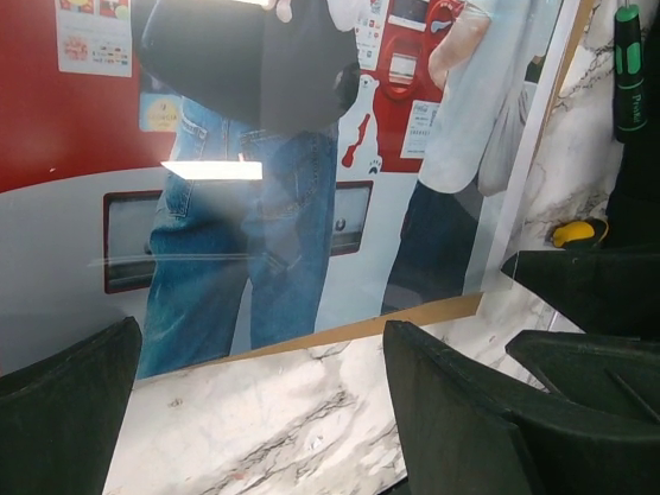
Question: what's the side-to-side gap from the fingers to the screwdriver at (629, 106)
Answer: 0.233 m right, roughly.

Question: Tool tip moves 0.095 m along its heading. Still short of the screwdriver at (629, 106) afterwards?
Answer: Yes.

